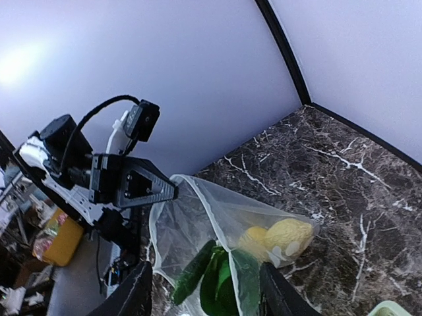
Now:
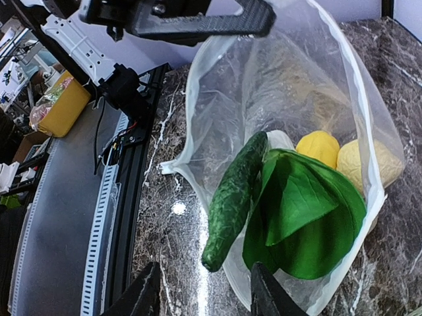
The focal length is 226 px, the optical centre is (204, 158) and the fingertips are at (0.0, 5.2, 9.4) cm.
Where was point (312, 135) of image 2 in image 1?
[246, 231]
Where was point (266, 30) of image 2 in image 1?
[176, 196]
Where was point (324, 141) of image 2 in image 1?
[253, 232]
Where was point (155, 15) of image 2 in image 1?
[126, 197]
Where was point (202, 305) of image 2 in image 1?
out of view
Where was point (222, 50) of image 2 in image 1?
[161, 208]
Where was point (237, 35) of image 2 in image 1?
[164, 201]
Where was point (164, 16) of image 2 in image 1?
[130, 197]
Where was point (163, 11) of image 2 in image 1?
[129, 195]
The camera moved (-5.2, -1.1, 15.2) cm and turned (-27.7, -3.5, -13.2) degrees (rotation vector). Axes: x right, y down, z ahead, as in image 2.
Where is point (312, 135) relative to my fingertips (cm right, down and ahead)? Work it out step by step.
Same point in image 1: (246, 231)
Lens distortion: too large to triangulate
Depth by eye: about 27.3 cm
Right of the camera: about 14.2 cm
Down from the camera: about -3.0 cm
From the fingertips = (right, down, depth) - fingertips = (14.2, -3.0, 27.3) - (0.0, 5.2, 9.4) = (14.2, -8.2, 17.9) cm
Between the fingers? no
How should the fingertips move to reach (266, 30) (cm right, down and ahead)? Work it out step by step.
Same point in image 1: (176, 196)
Lens distortion: too large to triangulate
Depth by eye: about 9.8 cm
Right of the camera: about 3.1 cm
Down from the camera: about -6.4 cm
From the fingertips = (right, down, depth) - fingertips = (3.1, -6.4, 9.8) - (0.0, 5.2, 9.4) = (3.1, -11.6, 0.4) cm
Between the fingers? no
